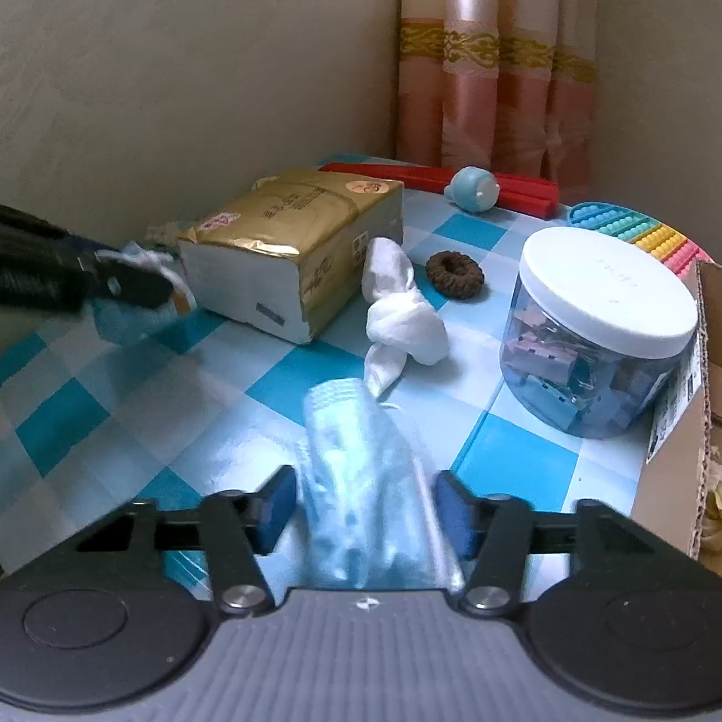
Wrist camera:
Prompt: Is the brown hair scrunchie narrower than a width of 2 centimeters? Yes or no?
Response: No

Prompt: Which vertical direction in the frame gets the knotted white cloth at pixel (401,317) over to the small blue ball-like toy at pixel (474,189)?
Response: Up

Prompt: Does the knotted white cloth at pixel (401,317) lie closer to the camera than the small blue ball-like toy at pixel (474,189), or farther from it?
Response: Closer

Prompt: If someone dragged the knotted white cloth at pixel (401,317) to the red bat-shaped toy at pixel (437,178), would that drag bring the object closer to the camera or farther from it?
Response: Farther

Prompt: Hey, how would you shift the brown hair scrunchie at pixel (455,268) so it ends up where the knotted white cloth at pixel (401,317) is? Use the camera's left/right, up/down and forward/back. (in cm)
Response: 4.5 centimeters to the left, 4.8 centimeters down and 8.1 centimeters back

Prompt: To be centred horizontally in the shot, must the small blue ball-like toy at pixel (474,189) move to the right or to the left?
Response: Left

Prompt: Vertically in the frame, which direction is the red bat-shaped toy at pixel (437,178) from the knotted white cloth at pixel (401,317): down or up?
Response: Up

